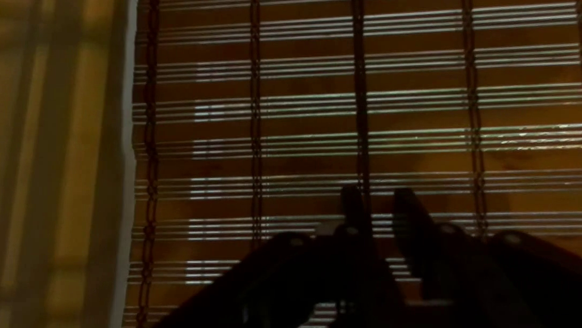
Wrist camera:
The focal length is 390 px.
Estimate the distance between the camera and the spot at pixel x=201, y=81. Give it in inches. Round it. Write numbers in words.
Eight inches
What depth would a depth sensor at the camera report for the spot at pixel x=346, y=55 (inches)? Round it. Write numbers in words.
Seven inches
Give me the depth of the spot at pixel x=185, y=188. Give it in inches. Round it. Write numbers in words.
Eight inches
